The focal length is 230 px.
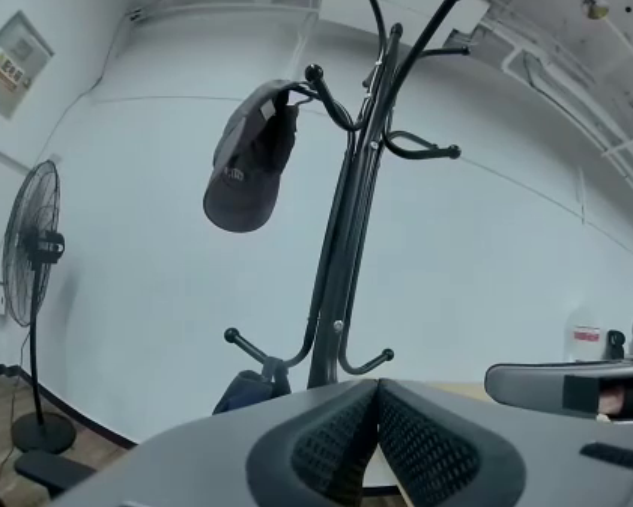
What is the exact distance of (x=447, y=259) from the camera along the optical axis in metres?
1.219

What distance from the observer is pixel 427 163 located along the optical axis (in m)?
1.327

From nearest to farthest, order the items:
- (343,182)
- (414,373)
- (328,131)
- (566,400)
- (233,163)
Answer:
(566,400) < (343,182) < (233,163) < (414,373) < (328,131)

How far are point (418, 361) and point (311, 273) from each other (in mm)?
787

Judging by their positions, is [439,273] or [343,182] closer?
[343,182]

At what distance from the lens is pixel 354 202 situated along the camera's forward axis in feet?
0.969

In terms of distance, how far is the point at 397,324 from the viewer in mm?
1151

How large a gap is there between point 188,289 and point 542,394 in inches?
53.34

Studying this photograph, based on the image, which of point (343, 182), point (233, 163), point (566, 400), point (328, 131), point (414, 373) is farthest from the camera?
point (328, 131)

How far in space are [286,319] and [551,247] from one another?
211.5 centimetres

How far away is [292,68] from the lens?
1433 millimetres

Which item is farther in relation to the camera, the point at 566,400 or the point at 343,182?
the point at 343,182

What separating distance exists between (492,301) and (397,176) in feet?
3.406

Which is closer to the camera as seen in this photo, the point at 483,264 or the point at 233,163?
the point at 233,163

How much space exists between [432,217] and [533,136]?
1607 millimetres

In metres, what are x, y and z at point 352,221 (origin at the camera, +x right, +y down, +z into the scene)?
(0.045, -0.041, 0.290)

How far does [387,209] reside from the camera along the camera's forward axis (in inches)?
49.64

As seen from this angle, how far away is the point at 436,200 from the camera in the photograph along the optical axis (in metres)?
1.281

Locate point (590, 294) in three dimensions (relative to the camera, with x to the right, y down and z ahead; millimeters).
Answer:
(2618, 357, 1188)

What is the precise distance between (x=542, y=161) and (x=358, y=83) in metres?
1.798

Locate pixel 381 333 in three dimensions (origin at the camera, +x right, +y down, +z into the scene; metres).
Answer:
(0.336, 0.432, 1.142)

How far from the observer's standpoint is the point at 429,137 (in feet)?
4.480

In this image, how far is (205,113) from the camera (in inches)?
53.50
